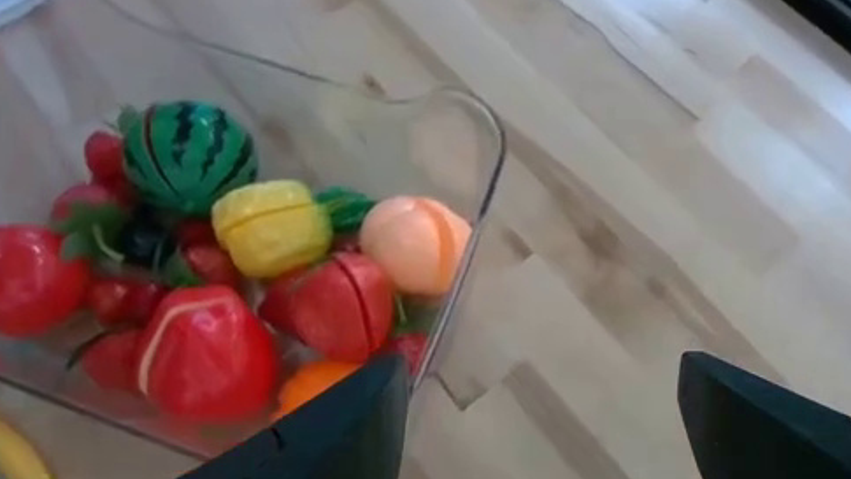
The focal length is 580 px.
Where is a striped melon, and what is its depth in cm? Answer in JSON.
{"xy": [190, 150], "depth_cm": 27.5}
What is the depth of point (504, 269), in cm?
32.3
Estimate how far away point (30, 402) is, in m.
0.285
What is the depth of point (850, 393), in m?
0.305
